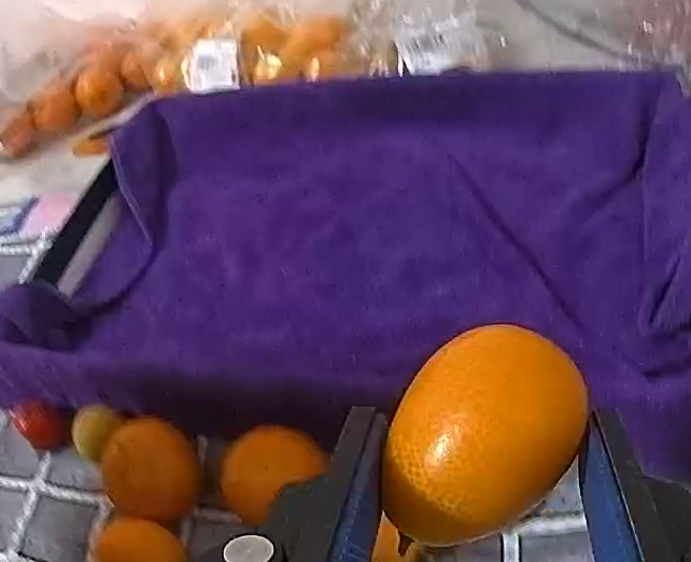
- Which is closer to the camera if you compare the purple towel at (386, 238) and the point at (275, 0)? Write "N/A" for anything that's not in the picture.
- the purple towel at (386, 238)
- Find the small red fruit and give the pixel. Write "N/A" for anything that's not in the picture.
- (39, 423)
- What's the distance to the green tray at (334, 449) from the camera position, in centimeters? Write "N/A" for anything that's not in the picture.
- N/A
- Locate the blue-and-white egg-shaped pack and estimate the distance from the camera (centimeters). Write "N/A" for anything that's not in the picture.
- N/A
